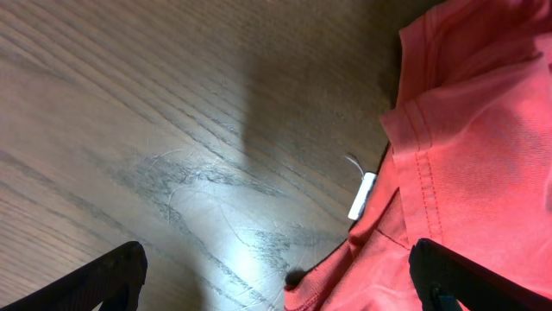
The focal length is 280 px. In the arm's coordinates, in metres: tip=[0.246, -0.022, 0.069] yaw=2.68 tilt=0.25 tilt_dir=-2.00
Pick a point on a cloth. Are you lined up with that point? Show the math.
Cloth: at (462, 193)
Spot straight below the gripper: (278, 182)
Offset right in the image ≈ 0.097 m
Offset up in the image ≈ 0.005 m, ignoring height (the point only appears below the landing spot because of the viewpoint)
Image right, in the arm's axes = (cos(yaw), sin(yaw)) = (cos(2.68), sin(2.68)) = (-0.895, 0.445)
Image up, in the arm's axes = (-sin(yaw), cos(yaw)) = (-0.445, -0.895)
Move = offset right × image right + offset up × image up = 0.097 × (-0.895, 0.445) + 0.005 × (-0.445, -0.895) = (-0.089, 0.039) m
Goal = tip + move = (0.246, -0.022) + (-0.089, 0.039) = (0.157, 0.017) m
Length of the move = √((-0.089)² + 0.039²) = 0.097 m
Lined up (within 0.02 m)? 0.097 ≥ 0.02, so no
